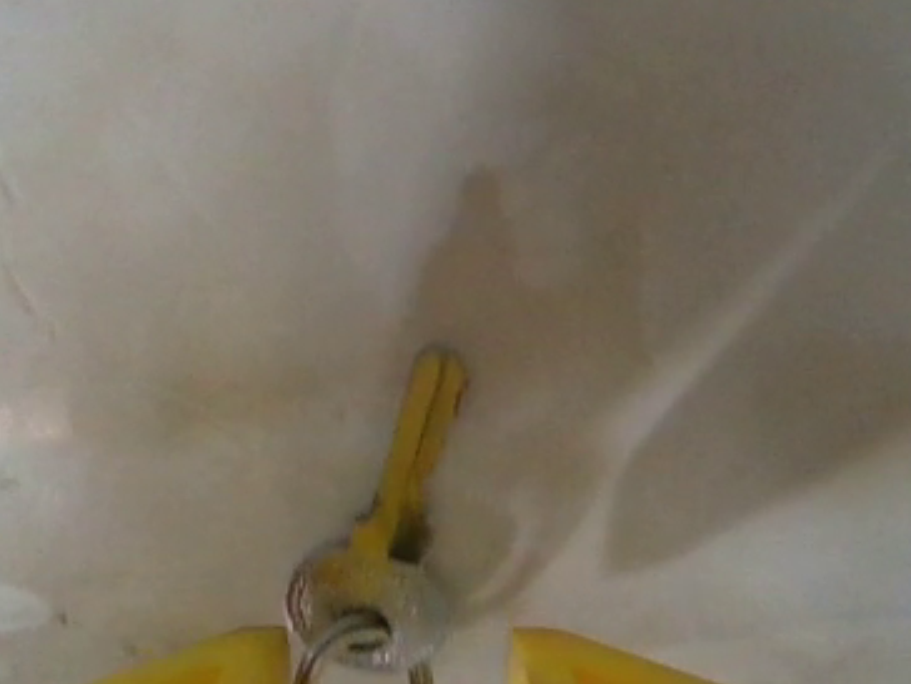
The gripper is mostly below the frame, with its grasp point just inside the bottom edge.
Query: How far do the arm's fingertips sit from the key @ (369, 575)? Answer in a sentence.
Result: The distance separating the key @ (369, 575) from the fingertips is 0.011 m.
